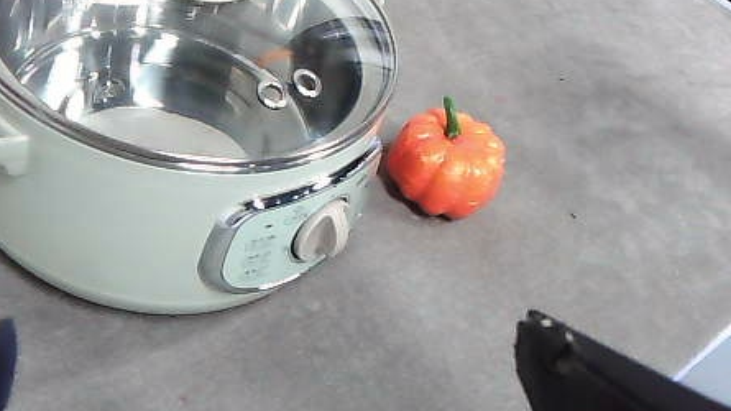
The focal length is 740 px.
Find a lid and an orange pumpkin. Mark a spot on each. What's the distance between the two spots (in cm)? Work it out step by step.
Lid: pixel (230, 64), depth ≈ 50.9 cm
Orange pumpkin: pixel (445, 161), depth ≈ 51.6 cm
Difference across the image ≈ 16.3 cm
Depth difference = 51.6 - 50.9 = 0.7 cm
Distance = √(difference across the image² + depth difference²) = √(16.3² + 0.7²) = 16.3 cm
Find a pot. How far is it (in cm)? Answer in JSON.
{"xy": [168, 73], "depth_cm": 51.0}
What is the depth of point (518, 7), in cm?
79.5
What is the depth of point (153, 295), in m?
0.39
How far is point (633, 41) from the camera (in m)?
0.81
